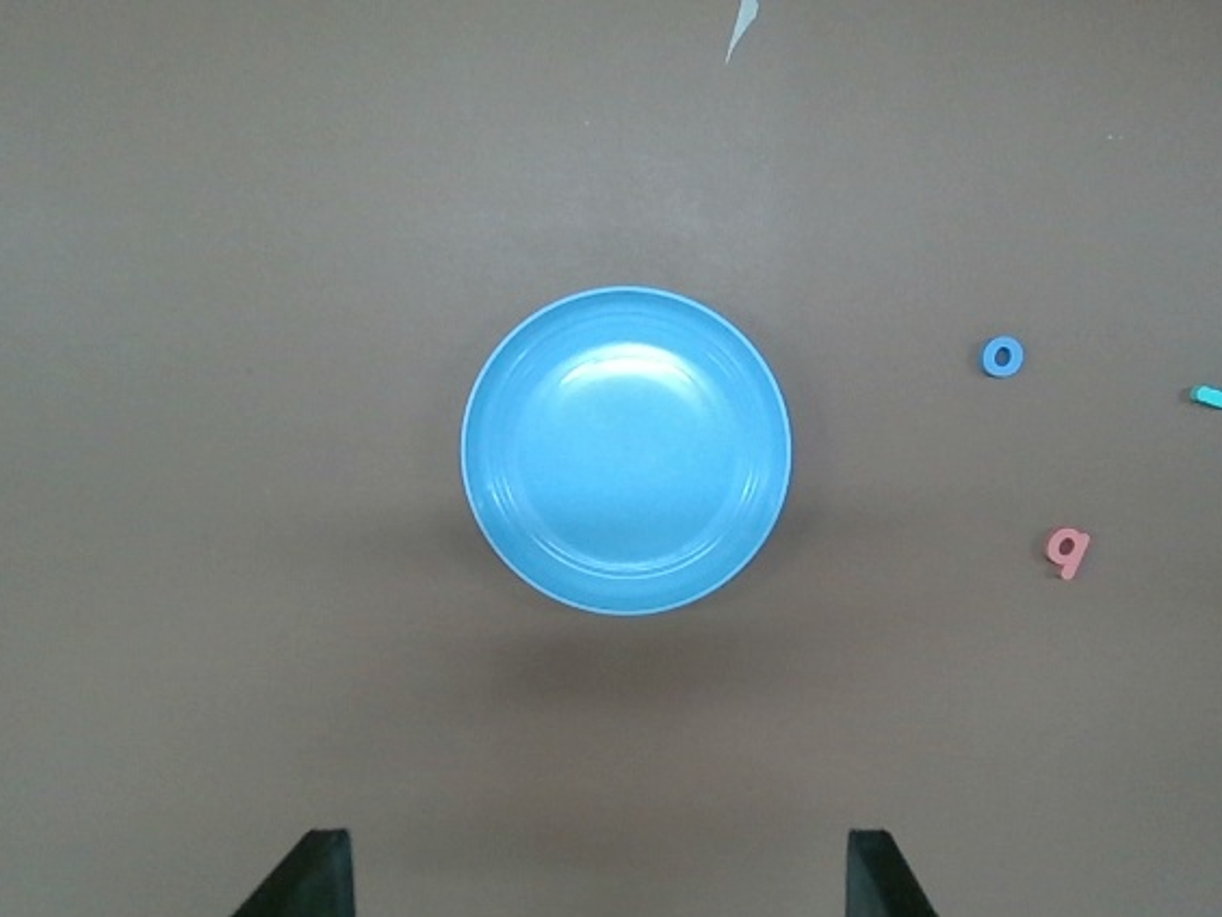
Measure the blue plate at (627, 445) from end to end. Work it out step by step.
True span ≈ 19.6 cm
Edge pixels: (626, 287), (626, 614)
Span in the image = 614 - 287 = 327 px
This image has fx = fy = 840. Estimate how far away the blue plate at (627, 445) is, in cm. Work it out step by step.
Depth = focal length * true span / span in the image = 840 * 19.6 / 327 = 50.3 cm
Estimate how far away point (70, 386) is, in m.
0.509
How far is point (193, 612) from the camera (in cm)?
53.9
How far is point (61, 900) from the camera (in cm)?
57.6
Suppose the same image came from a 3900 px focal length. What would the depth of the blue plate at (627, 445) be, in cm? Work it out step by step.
Depth = focal length * true span / span in the image = 3900 * 19.6 / 327 = 233.8 cm
